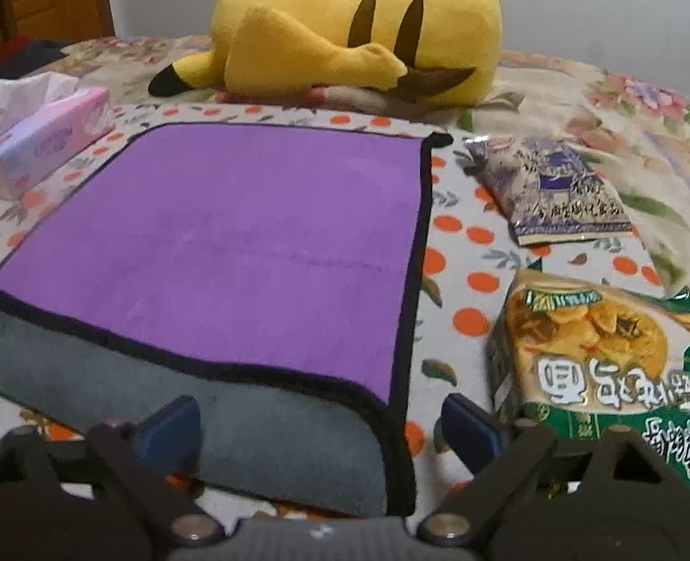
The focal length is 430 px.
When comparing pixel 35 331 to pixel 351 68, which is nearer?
pixel 35 331

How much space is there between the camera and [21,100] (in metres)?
0.309

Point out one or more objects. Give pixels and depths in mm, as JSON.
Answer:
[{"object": "green snack bag", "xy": [618, 372], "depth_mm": 154}, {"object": "grey underside", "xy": [217, 418], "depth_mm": 163}, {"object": "purple snack bag", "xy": [548, 186], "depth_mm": 290}]

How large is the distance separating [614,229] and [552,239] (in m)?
0.069

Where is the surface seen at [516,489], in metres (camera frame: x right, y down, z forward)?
(0.031, 0.037, 0.066)

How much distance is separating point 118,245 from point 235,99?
12.81 inches

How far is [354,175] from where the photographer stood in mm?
330

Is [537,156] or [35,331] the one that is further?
[537,156]

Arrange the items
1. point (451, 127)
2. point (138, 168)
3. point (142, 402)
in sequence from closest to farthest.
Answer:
point (142, 402) → point (138, 168) → point (451, 127)

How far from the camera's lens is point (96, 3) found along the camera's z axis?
1345 mm

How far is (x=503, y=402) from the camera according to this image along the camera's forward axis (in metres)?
0.172

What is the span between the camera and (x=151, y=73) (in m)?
0.658

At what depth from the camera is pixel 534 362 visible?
16.1cm

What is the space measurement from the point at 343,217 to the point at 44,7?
1734 millimetres

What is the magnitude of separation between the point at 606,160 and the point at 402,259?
1.113ft

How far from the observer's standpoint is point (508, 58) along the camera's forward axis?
0.682 meters

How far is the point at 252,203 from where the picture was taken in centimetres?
29.9

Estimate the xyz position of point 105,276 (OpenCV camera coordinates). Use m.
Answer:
(-0.150, -0.004, 0.240)
